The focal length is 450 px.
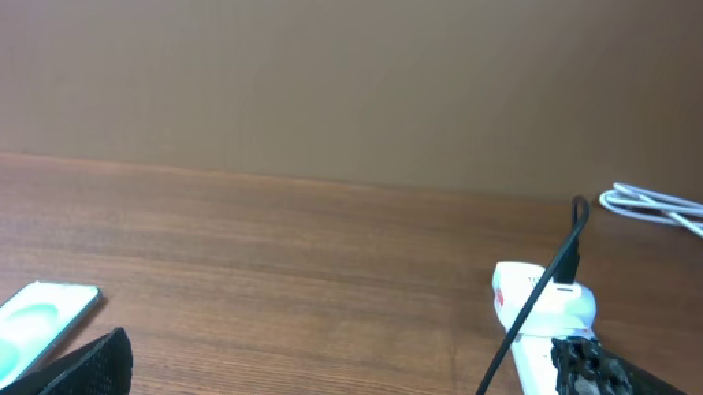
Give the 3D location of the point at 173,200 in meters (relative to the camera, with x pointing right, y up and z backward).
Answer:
(-0.229, -0.003, -0.564)

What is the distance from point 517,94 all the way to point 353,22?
235 millimetres

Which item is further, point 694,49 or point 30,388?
point 694,49

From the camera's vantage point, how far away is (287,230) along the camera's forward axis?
0.514 metres

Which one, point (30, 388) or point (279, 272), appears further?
point (279, 272)

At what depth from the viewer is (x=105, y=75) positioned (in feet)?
2.001

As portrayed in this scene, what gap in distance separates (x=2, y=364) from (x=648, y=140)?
29.14 inches

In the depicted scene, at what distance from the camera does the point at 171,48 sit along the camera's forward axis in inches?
23.17

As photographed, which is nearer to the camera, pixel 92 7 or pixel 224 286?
pixel 224 286

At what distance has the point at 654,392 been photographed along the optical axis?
0.069 meters

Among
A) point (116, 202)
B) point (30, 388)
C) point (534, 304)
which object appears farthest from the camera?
point (116, 202)

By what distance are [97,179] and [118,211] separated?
11.1cm

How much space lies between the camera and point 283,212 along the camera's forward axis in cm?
55.3

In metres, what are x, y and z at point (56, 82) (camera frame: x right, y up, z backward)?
(-0.420, 0.164, -0.619)

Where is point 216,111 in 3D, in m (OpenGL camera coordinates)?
(-0.190, 0.122, -0.622)

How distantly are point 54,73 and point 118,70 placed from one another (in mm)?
96

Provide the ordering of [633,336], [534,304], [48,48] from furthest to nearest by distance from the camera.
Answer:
[48,48] → [633,336] → [534,304]

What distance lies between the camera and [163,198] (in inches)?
22.29

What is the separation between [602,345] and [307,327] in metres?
0.251

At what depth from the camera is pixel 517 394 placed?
1.063 ft

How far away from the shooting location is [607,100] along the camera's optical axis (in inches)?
22.97

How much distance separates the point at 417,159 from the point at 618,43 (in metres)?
0.288

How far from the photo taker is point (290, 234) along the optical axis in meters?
0.505
